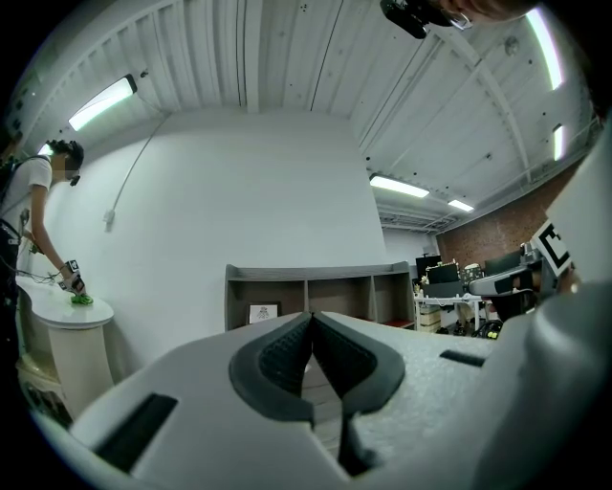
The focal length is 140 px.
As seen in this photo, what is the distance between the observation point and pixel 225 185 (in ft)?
2.416

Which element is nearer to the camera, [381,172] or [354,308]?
[354,308]

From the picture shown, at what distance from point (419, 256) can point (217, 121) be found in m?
5.633

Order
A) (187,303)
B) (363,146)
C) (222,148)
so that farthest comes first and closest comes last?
(363,146), (222,148), (187,303)

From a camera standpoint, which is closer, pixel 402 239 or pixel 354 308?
pixel 354 308

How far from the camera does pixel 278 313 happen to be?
597mm

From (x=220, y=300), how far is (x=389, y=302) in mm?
884

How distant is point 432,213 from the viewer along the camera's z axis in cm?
321.2

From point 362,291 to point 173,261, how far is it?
0.965 metres

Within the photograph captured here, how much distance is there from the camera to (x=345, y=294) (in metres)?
0.700

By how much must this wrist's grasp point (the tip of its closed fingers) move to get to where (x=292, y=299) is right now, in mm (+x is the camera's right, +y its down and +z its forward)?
(-79, 207, 536)

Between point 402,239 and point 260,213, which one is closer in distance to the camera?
point 260,213

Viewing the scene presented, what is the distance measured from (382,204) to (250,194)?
2.811 meters

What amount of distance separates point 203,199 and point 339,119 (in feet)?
4.794

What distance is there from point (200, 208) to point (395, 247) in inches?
178.61

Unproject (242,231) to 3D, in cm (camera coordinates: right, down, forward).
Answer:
(-32.8, -6.2, 69.0)

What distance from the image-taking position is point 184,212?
64.4 cm

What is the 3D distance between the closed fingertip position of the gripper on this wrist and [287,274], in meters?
0.561

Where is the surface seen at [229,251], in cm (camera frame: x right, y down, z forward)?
(-38.0, 3.8, 65.0)

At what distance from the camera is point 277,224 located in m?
0.738

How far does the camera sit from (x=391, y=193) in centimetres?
254.3

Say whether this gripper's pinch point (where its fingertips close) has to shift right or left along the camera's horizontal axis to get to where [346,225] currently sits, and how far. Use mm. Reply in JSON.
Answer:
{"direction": "right", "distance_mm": 222}

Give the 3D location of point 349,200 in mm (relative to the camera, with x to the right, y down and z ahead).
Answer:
(269, -275, 882)

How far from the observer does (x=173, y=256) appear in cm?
57.6

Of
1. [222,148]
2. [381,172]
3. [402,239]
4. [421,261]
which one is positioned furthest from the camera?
[402,239]

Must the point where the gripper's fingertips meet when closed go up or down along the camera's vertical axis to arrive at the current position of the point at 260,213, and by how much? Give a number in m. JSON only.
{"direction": "up", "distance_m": 0.210}

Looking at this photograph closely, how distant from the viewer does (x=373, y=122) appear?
4.118 feet
